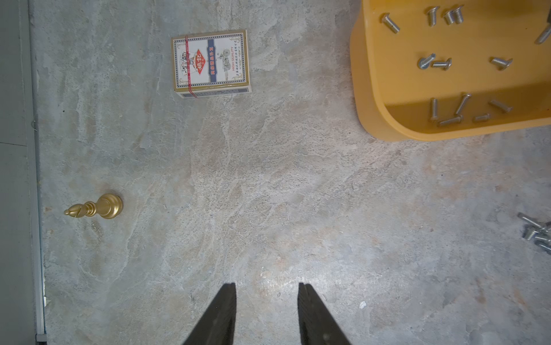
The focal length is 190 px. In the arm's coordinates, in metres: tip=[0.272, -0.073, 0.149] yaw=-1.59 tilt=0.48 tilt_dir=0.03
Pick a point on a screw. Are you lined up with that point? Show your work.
Screw: at (385, 19)
Going straight down, the gripper lands at: (271, 226)
Gap right in the picture ≈ 0.130 m
Gap up in the picture ≈ 0.220 m
Picture right, in the arm's axes = (cos(yaw), sin(yaw)) = (cos(-1.59), sin(-1.59)) = (-0.019, -1.000)
Picture up, in the arm's axes = (-sin(yaw), cos(yaw)) = (1.000, -0.019)
Move = gap right * picture right + gap up * picture up = 0.130 * (-0.019, -1.000) + 0.220 * (1.000, -0.019) = (0.218, -0.134) m
Target = tip + move = (0.272, -0.073) + (0.218, -0.134) = (0.490, -0.207) m
Length of the move = sqrt(0.218^2 + (-0.134)^2) = 0.256 m
Lined up (within 0.02 m)? 0.256 >= 0.02, so no
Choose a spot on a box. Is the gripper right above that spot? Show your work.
Box: at (215, 62)
Going straight down, the gripper lands at: (271, 226)
Gap right in the picture ≈ -0.062 m
Gap up in the picture ≈ 0.176 m
Picture right, in the arm's axes = (cos(yaw), sin(yaw)) = (cos(-1.59), sin(-1.59)) = (-0.019, -1.000)
Picture up, in the arm's axes = (-sin(yaw), cos(yaw)) = (1.000, -0.019)
Move = gap right * picture right + gap up * picture up = -0.062 * (-0.019, -1.000) + 0.176 * (1.000, -0.019) = (0.177, 0.059) m
Target = tip + move = (0.272, -0.073) + (0.177, 0.059) = (0.449, -0.014) m
Length of the move = sqrt(0.177^2 + 0.059^2) = 0.187 m
Lined up (within 0.02 m)? 0.187 >= 0.02, so no
